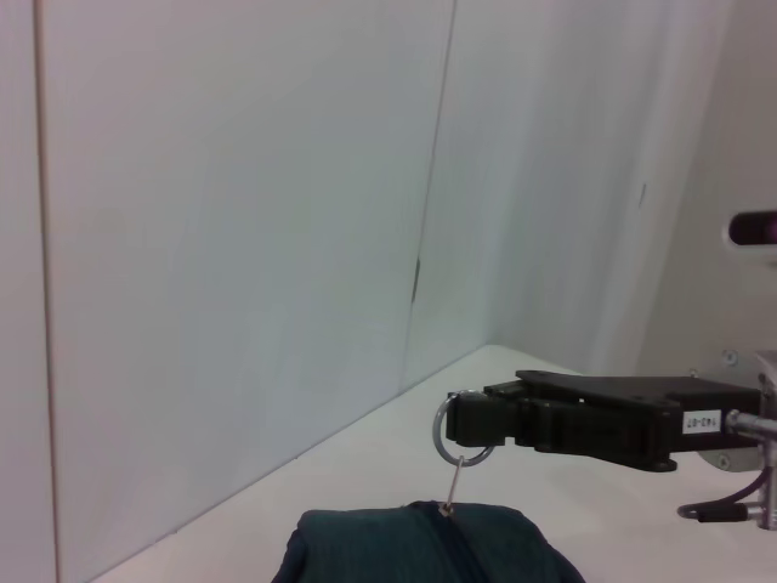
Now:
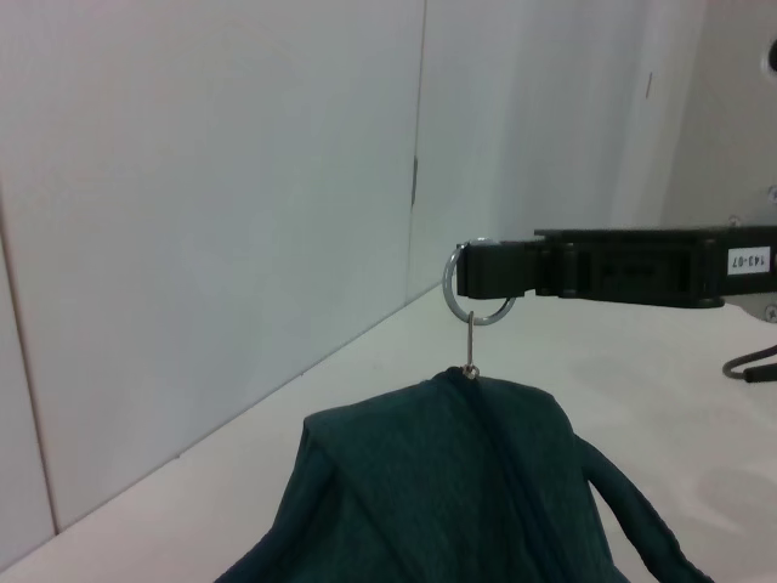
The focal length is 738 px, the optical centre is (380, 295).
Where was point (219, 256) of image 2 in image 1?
[232, 348]
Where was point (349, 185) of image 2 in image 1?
[355, 284]
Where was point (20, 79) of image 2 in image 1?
[82, 196]
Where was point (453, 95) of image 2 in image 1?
[456, 205]
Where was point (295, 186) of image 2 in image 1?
[307, 285]
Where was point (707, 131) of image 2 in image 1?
[696, 239]
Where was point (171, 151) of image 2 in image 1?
[202, 255]
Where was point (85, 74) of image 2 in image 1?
[137, 192]
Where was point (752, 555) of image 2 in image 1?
out of view
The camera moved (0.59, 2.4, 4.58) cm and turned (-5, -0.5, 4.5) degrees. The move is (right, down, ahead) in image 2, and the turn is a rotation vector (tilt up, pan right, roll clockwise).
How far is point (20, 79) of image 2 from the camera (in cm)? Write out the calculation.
Match in image 1: (82, 196)
Lens distortion: small
Corrected for the turn = (82, 196) rotated by (5, 0.5, -4.5) degrees = (76, 154)
Parallax in y = 154 − 79 = 75 px
Pixels from centre = 154 − 295 = -141 px
Depth = (focal length × move down − pixels from centre × move ahead) ÷ parallax = (738 × 2.4 − (-141) × 4.58) ÷ 75 = (1771.2 − (-645.78)) ÷ 75 = 2416.98 ÷ 75 = 32.2 cm
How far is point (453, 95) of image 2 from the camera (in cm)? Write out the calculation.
Match in image 1: (456, 205)
Lens distortion: small
Corrected for the turn = (456, 205) rotated by (5, 0.5, -4.5) degrees = (454, 133)
Parallax in y = 133 − 95 = 38 px
Pixels from centre = 133 − 295 = -162 px
Depth = (focal length × move down − pixels from centre × move ahead) ÷ parallax = (738 × 2.4 − (-162) × 4.58) ÷ 38 = (1771.2 − (-741.96)) ÷ 38 = 2513.16 ÷ 38 = 66.1 cm
